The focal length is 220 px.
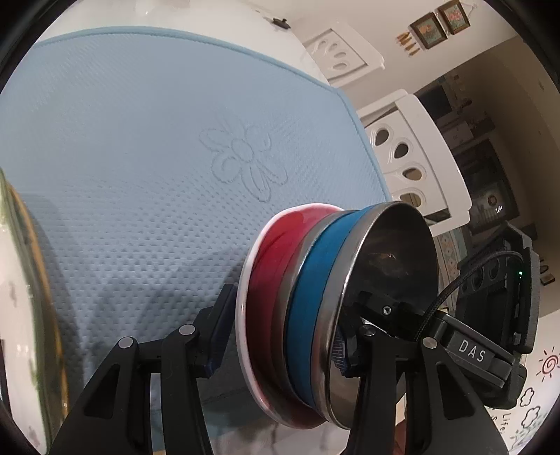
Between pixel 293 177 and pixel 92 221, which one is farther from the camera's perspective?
pixel 293 177

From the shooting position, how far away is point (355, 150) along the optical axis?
1.113ft

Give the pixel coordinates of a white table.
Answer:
(217, 14)

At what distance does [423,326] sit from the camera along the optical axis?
0.086 m

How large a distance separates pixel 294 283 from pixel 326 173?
0.213 metres

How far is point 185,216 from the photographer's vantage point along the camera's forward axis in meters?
0.148

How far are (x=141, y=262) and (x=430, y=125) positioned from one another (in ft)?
1.880

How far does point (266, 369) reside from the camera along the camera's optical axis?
85 millimetres

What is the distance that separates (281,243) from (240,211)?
3.28 inches

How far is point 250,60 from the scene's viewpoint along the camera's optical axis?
10.44 inches

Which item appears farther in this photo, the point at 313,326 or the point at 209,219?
the point at 209,219

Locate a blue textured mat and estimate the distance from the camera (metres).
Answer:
(146, 146), 0.143 metres

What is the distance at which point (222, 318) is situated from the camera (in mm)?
83

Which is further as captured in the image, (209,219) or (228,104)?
(228,104)

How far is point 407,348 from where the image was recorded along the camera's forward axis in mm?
61

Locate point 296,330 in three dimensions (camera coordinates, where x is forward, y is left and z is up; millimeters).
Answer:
(74, -7, -36)

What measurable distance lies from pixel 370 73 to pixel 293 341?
2.320 feet

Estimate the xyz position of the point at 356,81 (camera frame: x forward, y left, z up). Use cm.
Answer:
(49.7, -24.0, 46.2)

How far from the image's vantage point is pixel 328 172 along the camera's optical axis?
0.268 meters
